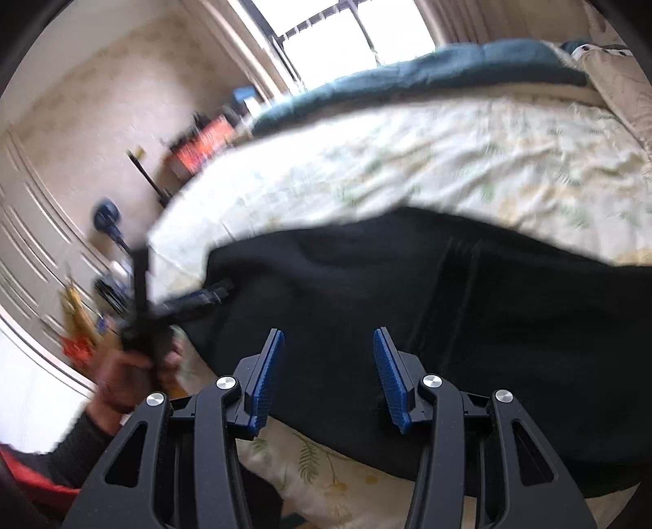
[request] How far back from the lens is the surface at (147, 190)? Give it in centimeters.
[reply] The estimated depth of the surface at (147, 190) from the camera is 156.7 cm.
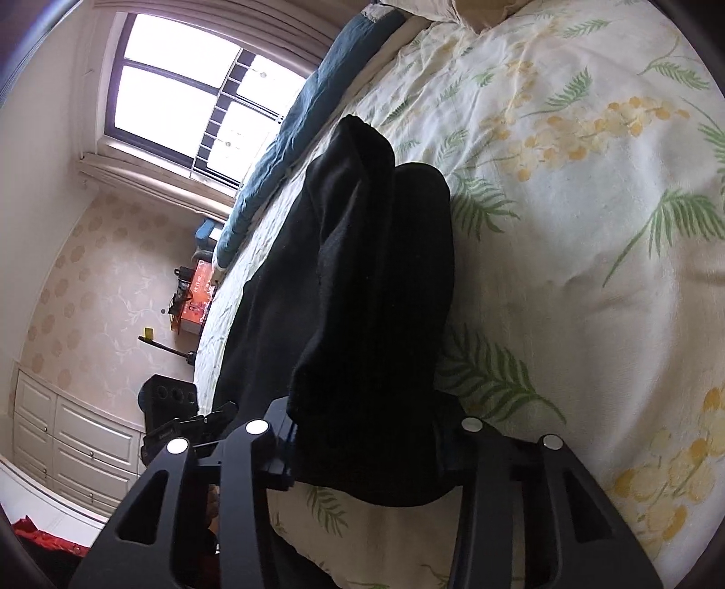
[request] How far back from the lens is the surface at (339, 346)? Give it in centimeters.
[reply] The estimated depth of the surface at (339, 346) from the camera is 9.1 cm.
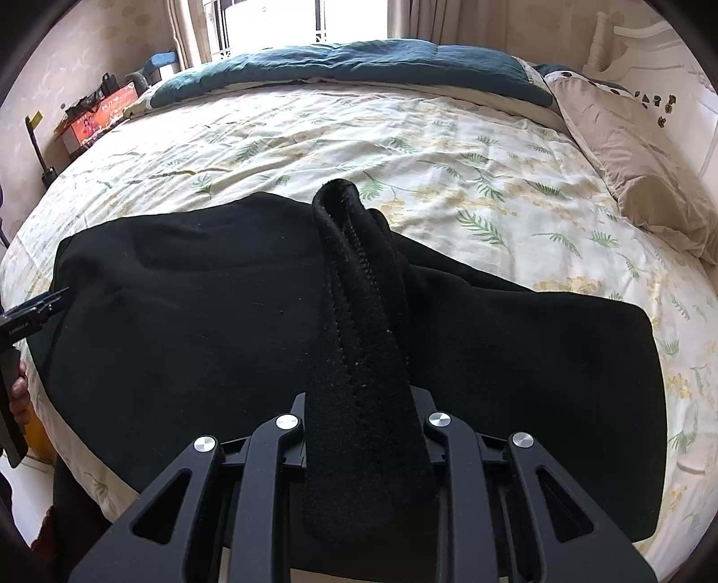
[request] How far back from the lens is the surface at (520, 392)? Give it in centimeters.
[reply] The estimated depth of the surface at (520, 392) from the camera is 11.2 cm.
